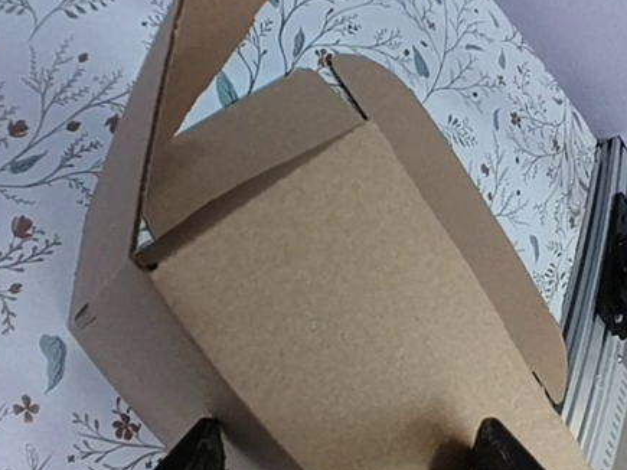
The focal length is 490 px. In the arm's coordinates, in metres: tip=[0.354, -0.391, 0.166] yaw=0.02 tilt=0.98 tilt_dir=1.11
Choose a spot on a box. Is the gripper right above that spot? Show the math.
Box: pixel (330, 297)
Going straight down, the gripper lands at: (349, 446)
Error right in the image ≈ -0.014 m
Error up in the image ≈ 0.028 m
Image right, in the arm's axes = (cos(yaw), sin(yaw)) = (cos(0.02), sin(0.02)) = (1.000, 0.020)
Image up, in the arm's axes = (-sin(yaw), cos(yaw)) = (-0.020, 1.000)
Move = error right * image right + error up * image up = -0.014 * (1.000, 0.020) + 0.028 * (-0.020, 1.000) = (-0.015, 0.028) m
Target = tip + move = (0.354, -0.391) + (-0.015, 0.028) = (0.339, -0.363) m
Distance to move = sqrt((-0.015)^2 + 0.028^2) = 0.032 m
Lined up (within 0.02 m)? 0.032 >= 0.02, so no
